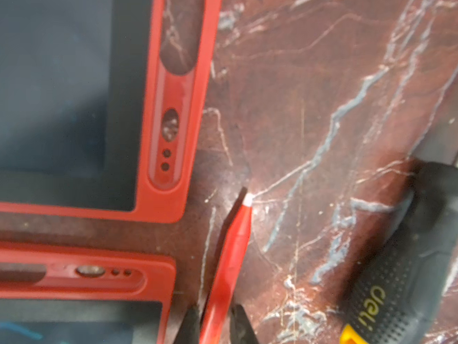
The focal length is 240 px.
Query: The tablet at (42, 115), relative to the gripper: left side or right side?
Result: left
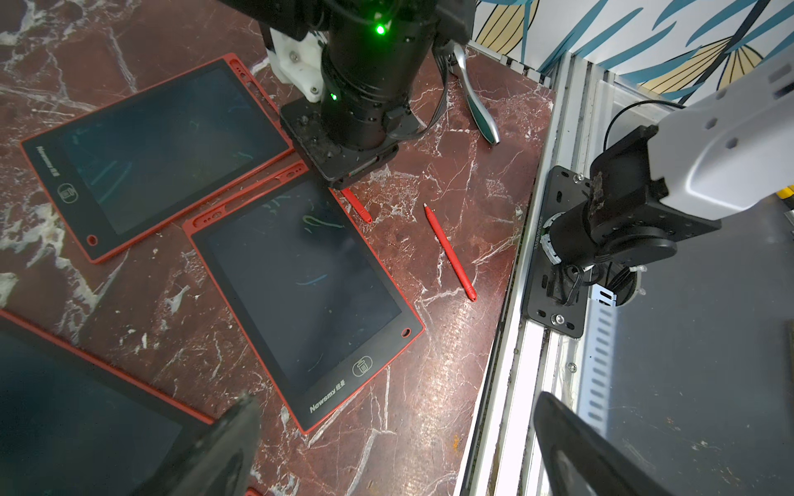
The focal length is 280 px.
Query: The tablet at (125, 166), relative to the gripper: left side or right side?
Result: left
